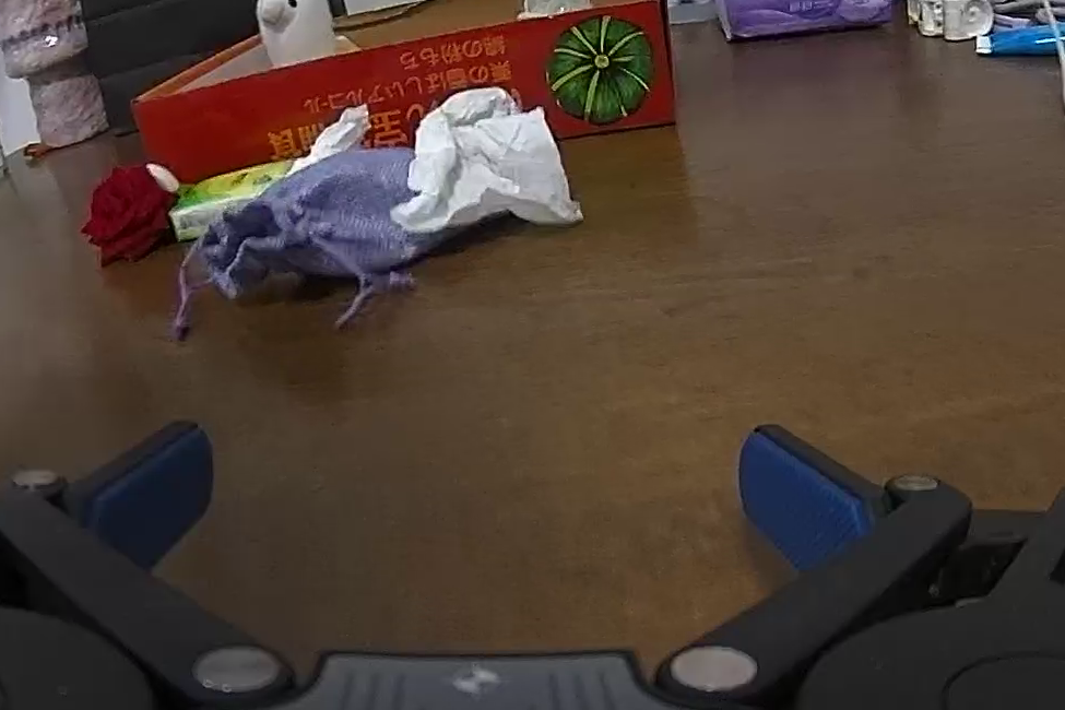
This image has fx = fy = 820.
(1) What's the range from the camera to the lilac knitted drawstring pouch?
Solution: 31.1 centimetres
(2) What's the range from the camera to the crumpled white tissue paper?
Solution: 33.9 centimetres
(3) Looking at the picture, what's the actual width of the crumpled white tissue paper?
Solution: 6.2 centimetres
